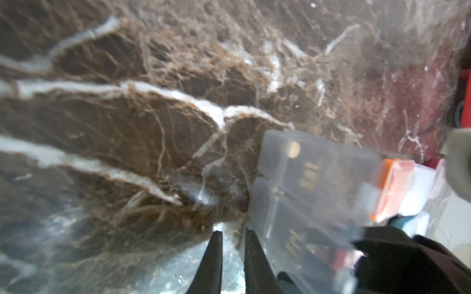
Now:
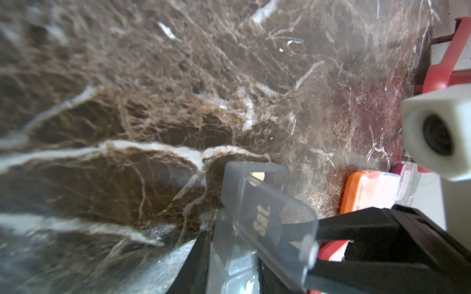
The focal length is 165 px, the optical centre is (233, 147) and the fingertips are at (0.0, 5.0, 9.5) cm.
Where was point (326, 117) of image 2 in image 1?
[358, 91]
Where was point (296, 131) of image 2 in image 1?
[324, 102]
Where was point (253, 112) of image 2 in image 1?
[279, 73]
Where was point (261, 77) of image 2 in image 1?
[290, 34]
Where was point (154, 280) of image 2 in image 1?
[171, 241]
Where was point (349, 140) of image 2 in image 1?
[380, 122]
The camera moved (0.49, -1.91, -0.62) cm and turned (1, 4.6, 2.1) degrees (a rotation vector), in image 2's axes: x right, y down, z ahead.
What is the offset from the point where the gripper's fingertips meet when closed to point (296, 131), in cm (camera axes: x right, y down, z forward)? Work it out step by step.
In image 1: (324, 102)
Lens distortion: small
With the camera's turn undone = (324, 102) rotated by (-1, -4.6, -2.1) degrees = (306, 104)
Parallax in y = 104 - 131 = -27 px
Pixels from centre = 104 - 147 = -43 px
Depth = (focal length × move down - pixels from centre × move ahead) / parallax = (165 × (-1.91) - (-43) × (-0.62)) / (-27) = (-315.15 - 26.66) / (-27) = -341.81 / (-27) = 12.7 cm
Right of the camera = (x - centre x) × depth / focal length = (296 - 233) × 12.7 / 165 = 4.8 cm
Down from the camera = (y - centre y) × depth / focal length = (131 - 147) × 12.7 / 165 = -1.2 cm
From the fingertips = (right, down, depth) - fingertips = (4.8, -1.2, 12.7) - (0.0, 5.0, 9.5) = (4.8, -6.2, 3.2) cm
If I closed now, would that point be between the fingertips? no
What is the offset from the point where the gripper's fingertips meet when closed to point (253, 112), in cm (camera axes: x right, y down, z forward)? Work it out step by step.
In image 1: (279, 73)
Lens distortion: small
With the camera's turn undone = (279, 73) rotated by (-1, -4.6, -2.1) degrees = (262, 76)
Parallax in y = 76 - 112 = -36 px
Pixels from centre = 76 - 147 = -71 px
Depth = (focal length × move down - pixels from centre × move ahead) / parallax = (165 × (-1.91) - (-71) × (-0.62)) / (-36) = (-315.15 - 44.02) / (-36) = -359.17 / (-36) = 10.0 cm
Right of the camera = (x - centre x) × depth / focal length = (253 - 233) × 10.0 / 165 = 1.2 cm
Down from the camera = (y - centre y) × depth / focal length = (112 - 147) × 10.0 / 165 = -2.1 cm
From the fingertips = (right, down, depth) - fingertips = (1.2, -2.1, 10.0) - (0.0, 5.0, 9.5) = (1.2, -7.1, 0.5) cm
If I closed now, would that point be between the fingertips? no
